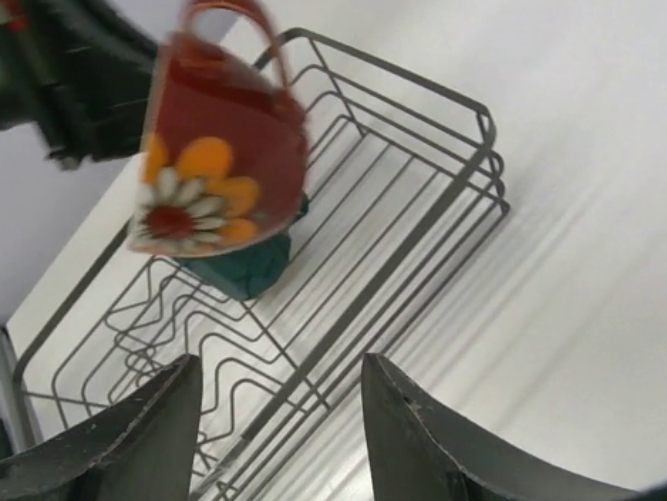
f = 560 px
What is the distance between the camera and point (635, 207)?
1) 37.5 cm
2) 69.3 cm
Answer:
1) 37.5 cm
Work out how far point (202, 440) is from the camera's viewpoint.
1) 78.7 cm
2) 47.1 cm
Answer:
2) 47.1 cm
Is point (376, 375) farther from the camera than point (316, 239), or is it the other way around?
1) point (316, 239)
2) point (376, 375)
Answer:
1) point (316, 239)
distance from camera to point (622, 407)?
1) 15.4 cm
2) 32.5 cm
Answer:
2) 32.5 cm
Compute the depth of point (206, 33) in camera coordinates.
1) 36.3 cm
2) 123.3 cm
3) 54.6 cm
4) 82.0 cm
Answer:
4) 82.0 cm
From the camera, how far is point (10, 487)?
1) 6.0 cm
2) 3.0 cm
Answer:
1) 6.0 cm
